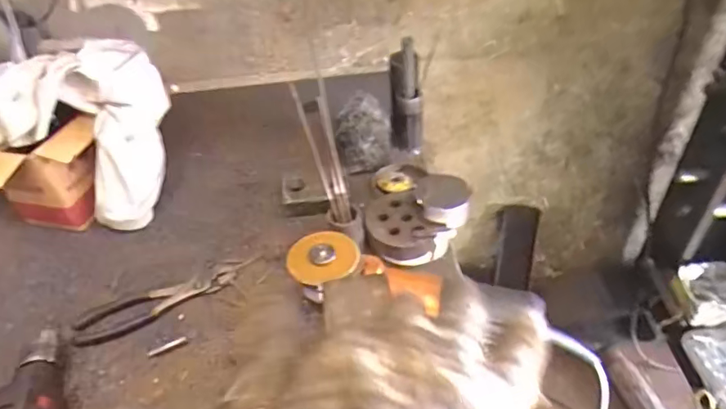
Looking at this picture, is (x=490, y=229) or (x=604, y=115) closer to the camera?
(x=604, y=115)

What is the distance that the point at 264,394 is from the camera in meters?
0.19

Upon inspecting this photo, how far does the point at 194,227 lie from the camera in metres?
0.70

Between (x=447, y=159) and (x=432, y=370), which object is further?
(x=447, y=159)

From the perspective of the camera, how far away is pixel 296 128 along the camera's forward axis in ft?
2.78

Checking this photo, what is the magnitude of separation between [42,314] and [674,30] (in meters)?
1.16

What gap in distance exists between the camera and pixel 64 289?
62.9 centimetres

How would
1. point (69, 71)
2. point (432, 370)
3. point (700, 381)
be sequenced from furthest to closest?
point (700, 381), point (69, 71), point (432, 370)

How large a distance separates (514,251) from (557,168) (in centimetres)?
24.4

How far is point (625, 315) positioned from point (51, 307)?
4.440ft

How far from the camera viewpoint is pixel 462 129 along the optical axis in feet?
3.76

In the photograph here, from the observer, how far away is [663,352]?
4.385 ft

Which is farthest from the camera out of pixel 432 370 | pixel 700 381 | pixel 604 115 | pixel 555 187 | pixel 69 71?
pixel 555 187

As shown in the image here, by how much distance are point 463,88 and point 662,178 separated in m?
0.59

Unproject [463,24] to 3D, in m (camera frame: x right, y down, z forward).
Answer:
(0.201, -0.358, 0.972)

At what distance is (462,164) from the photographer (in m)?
1.18

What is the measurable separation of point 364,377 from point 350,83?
872mm

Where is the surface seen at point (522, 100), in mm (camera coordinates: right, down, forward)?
(358, -234, 1096)

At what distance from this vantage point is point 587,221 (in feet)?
4.39

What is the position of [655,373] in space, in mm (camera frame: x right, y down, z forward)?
(768, 443, 1285)

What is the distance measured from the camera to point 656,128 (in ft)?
3.76

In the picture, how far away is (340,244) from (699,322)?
2.889 feet

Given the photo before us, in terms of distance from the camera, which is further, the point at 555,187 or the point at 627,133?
the point at 555,187
